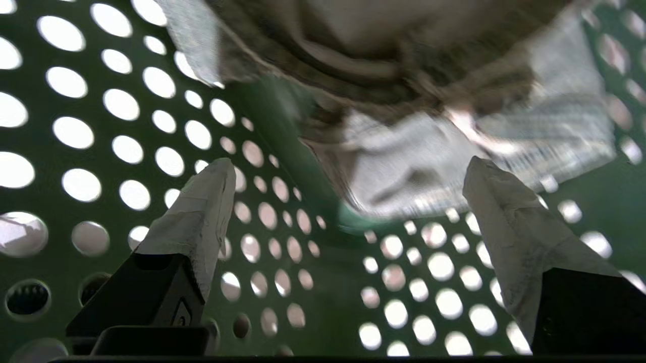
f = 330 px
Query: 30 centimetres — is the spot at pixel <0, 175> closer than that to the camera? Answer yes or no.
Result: yes
